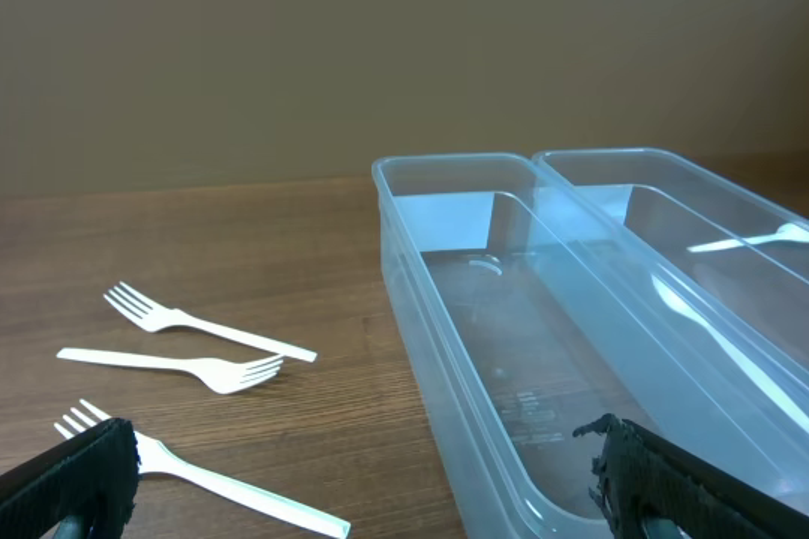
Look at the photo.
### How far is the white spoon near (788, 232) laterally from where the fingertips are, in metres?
Right 0.277 meters.

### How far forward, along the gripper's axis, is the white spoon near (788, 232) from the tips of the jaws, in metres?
About 0.230 meters.

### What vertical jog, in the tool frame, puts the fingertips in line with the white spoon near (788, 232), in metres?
Down 0.046 meters.

